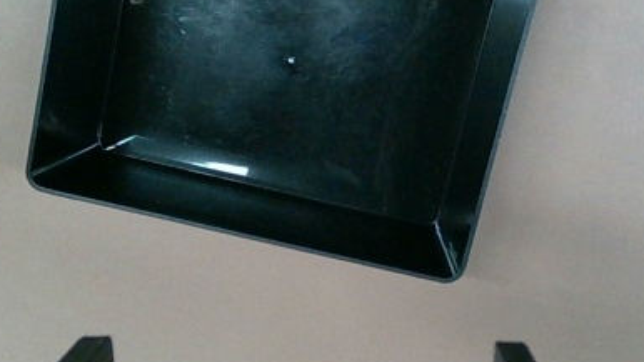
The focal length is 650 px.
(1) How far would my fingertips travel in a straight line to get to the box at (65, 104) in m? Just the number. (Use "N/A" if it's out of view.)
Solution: 0.392
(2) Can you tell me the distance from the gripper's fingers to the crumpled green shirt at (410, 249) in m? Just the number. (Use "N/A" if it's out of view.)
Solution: N/A
